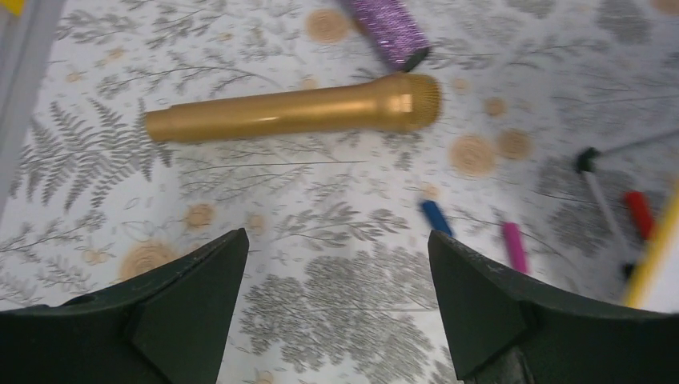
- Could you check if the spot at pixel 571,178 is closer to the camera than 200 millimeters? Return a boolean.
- false
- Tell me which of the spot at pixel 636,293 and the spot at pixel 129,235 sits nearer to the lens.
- the spot at pixel 636,293
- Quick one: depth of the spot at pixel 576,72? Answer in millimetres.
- approx. 327 millimeters
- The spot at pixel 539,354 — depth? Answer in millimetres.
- approx. 66 millimeters
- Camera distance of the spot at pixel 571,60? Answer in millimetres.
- approx. 330 millimeters
